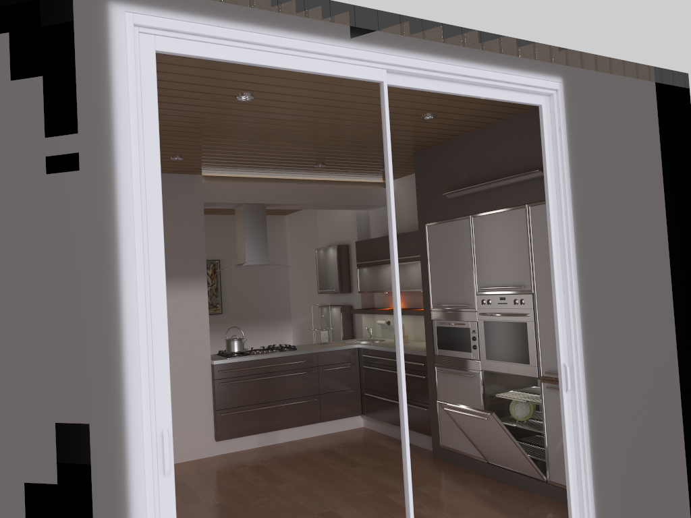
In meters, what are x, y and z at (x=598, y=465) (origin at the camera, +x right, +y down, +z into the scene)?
(1.38, 1.12, 3.25)

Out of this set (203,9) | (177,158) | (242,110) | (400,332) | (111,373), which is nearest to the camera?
(111,373)

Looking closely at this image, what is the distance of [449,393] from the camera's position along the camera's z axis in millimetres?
5062

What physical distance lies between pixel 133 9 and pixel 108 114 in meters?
0.42

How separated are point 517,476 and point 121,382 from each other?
3283mm

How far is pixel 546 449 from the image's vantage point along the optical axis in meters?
4.14

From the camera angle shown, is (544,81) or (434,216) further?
(434,216)

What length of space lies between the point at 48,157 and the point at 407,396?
169 inches

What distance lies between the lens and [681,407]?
3.64m

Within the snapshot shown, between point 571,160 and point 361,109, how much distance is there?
54.5 inches

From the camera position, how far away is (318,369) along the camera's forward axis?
6.19m

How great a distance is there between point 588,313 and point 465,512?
1.63 metres

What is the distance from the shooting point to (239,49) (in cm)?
243

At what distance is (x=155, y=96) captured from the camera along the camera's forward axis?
7.39 ft

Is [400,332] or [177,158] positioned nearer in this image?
[400,332]

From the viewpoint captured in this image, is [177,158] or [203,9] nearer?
[203,9]

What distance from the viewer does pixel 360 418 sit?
21.3 feet

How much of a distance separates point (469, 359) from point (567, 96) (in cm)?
230

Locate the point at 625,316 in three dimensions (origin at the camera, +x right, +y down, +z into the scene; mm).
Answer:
(1607, 331, 3438)

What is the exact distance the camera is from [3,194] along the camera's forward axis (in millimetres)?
1962

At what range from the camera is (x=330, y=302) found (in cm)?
786

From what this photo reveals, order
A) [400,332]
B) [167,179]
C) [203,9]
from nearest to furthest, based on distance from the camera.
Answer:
[203,9], [400,332], [167,179]

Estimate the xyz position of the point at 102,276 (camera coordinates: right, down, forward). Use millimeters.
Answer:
(-851, 63, 2093)
